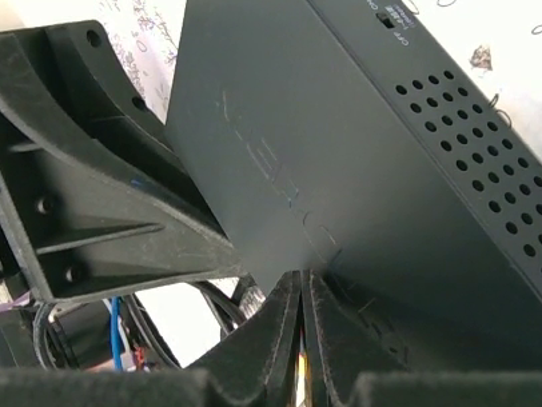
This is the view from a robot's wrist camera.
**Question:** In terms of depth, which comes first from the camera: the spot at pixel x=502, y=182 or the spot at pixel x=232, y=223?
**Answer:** spot at pixel x=502, y=182

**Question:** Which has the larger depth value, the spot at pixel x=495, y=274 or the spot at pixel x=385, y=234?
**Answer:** spot at pixel x=385, y=234

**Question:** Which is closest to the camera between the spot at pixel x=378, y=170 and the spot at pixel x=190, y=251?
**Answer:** spot at pixel x=378, y=170

